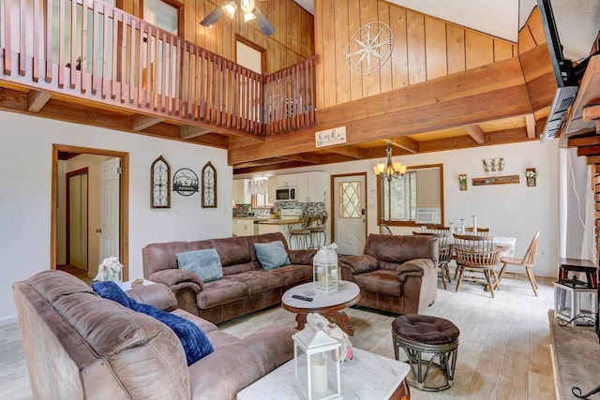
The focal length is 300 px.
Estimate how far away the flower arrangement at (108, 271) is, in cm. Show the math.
Opposite edges: (93, 278), (121, 278)
Real size ≈ 22.3 cm
Apparent size = 121 - 93 = 28 px
Depth = focal length · real size / apparent size = 300 · 22.3 / 28 = 238.9 cm
